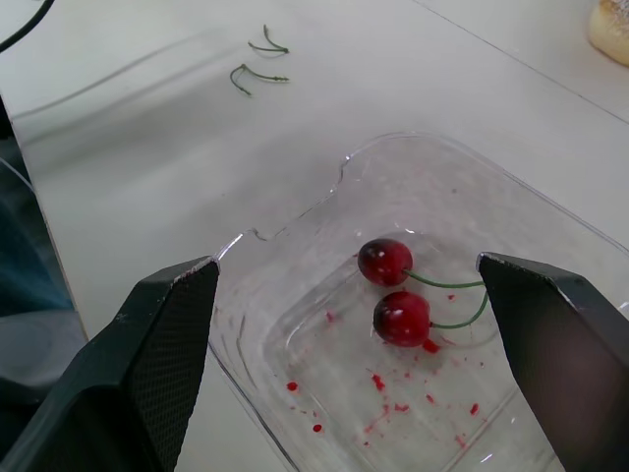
is the point at (120, 335) nearer to camera compared to the point at (190, 150)
Answer: Yes
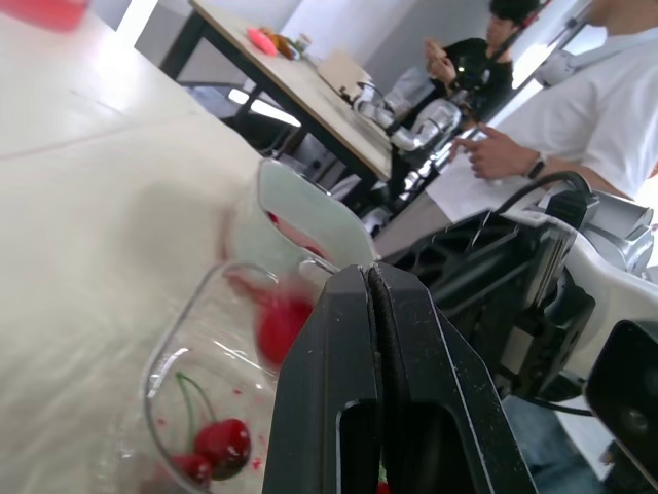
is the point at (168, 177) nearer to camera compared to the point at (138, 263)
Answer: No
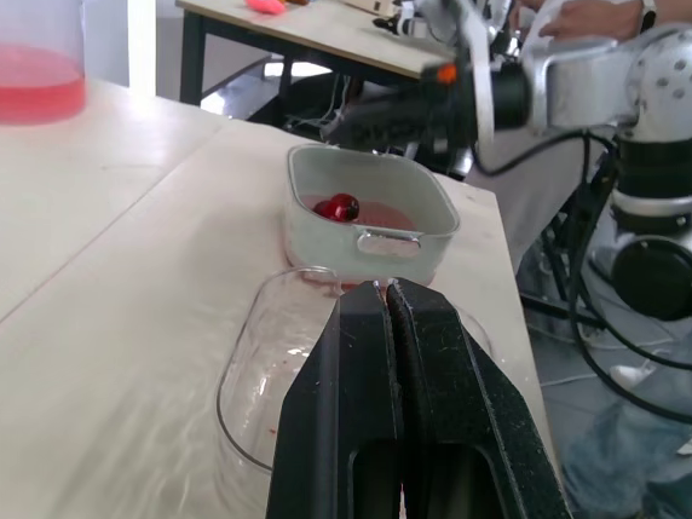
is the point at (321, 270) nearer to camera compared to the point at (73, 57)
Answer: Yes
